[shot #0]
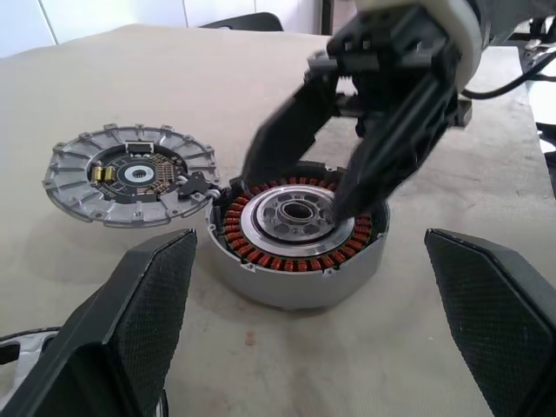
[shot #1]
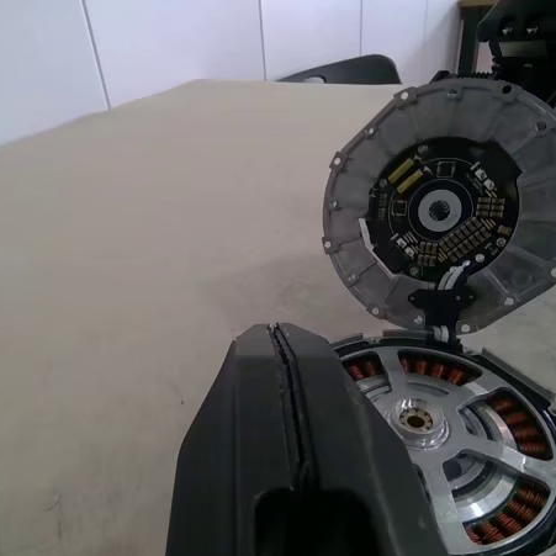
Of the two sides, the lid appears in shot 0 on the left.
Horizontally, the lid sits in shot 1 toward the right.
